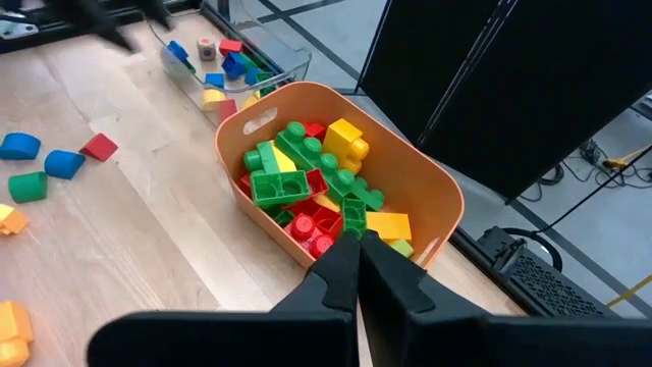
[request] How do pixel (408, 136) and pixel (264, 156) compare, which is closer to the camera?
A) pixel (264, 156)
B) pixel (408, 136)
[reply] A) pixel (264, 156)
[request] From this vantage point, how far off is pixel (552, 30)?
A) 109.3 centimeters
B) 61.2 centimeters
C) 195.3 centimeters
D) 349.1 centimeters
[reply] A) 109.3 centimeters
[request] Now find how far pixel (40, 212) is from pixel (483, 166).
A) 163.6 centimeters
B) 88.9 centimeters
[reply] A) 163.6 centimeters
